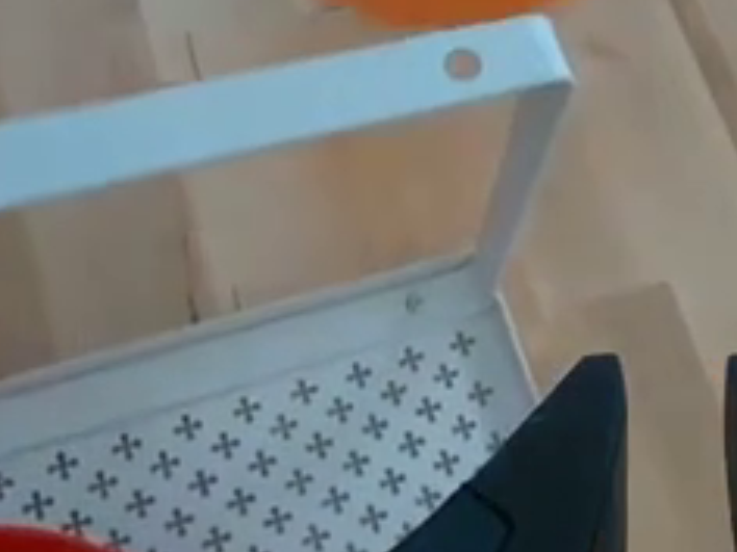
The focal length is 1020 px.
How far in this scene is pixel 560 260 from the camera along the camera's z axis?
1.048 feet

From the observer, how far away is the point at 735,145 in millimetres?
335

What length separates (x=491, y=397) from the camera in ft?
0.985

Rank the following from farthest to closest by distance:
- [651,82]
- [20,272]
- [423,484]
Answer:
[651,82]
[20,272]
[423,484]

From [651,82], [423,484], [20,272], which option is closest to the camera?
[423,484]

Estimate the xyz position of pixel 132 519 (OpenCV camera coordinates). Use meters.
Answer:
(-0.059, 0.063, 0.289)

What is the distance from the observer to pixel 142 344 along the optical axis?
30.6 centimetres

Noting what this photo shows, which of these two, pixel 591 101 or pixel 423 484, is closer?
pixel 423 484

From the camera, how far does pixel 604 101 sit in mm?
340

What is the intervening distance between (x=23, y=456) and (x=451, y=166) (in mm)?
146

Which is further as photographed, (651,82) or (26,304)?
(651,82)

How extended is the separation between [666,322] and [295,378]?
0.114 meters

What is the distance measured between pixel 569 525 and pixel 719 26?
0.325 metres

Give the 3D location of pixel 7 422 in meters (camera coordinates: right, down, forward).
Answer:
(-0.092, 0.038, 0.297)

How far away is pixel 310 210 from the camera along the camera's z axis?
0.324m

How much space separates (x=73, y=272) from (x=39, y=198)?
14.5cm

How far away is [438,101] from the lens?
0.598 ft

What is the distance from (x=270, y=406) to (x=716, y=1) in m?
0.214

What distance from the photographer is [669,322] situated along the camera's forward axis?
31.2 cm

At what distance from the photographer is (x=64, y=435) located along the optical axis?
11.64 inches

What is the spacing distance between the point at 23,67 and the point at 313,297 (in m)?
0.116

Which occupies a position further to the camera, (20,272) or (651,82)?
(651,82)

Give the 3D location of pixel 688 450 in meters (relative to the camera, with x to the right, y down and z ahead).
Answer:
(0.097, 0.053, 0.298)
